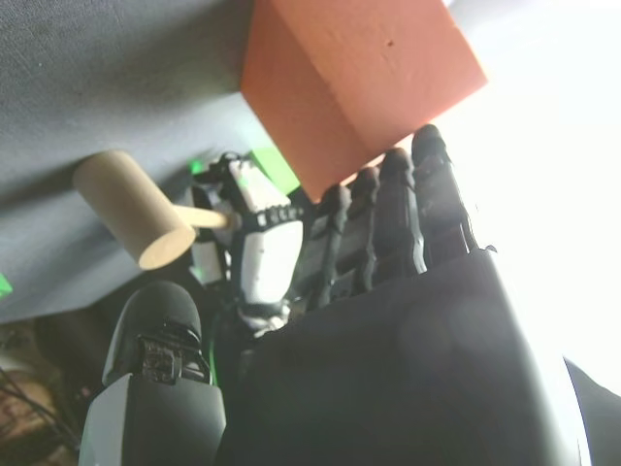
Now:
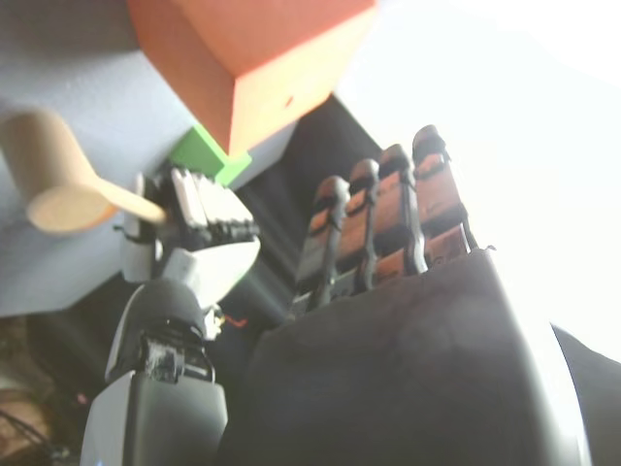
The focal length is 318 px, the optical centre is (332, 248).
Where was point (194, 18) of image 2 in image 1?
[341, 95]
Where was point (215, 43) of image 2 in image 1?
[358, 120]
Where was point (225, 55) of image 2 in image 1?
[366, 133]
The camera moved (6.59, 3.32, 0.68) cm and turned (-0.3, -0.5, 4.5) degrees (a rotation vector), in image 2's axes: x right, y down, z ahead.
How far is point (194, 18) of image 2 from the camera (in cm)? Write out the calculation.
Match in image 1: (341, 95)
Lens distortion: small
Corrected for the turn = (341, 95) rotated by (0.3, 0.5, -4.5) degrees = (332, 93)
Parallax in x = 332 - 194 = 138 px
Pixels from centre = 332 - 332 = 0 px
Depth = (focal length * move right - pixels from centre * move ahead) / parallax = (318 * 6.59 - 0 * 0.68) / 138 = (2095.62 - 0) / 138 = 2095.62 / 138 = 15.2 cm
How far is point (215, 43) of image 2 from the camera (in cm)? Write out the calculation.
Match in image 1: (358, 120)
Lens distortion: small
Corrected for the turn = (358, 120) rotated by (0.3, 0.5, -4.5) degrees = (351, 116)
Parallax in x = 351 - 215 = 136 px
Pixels from centre = 351 - 332 = 19 px
Depth = (focal length * move right - pixels from centre * move ahead) / parallax = (318 * 6.59 - 19 * 0.68) / 136 = (2095.62 - 12.92) / 136 = 2082.7 / 136 = 15.3 cm
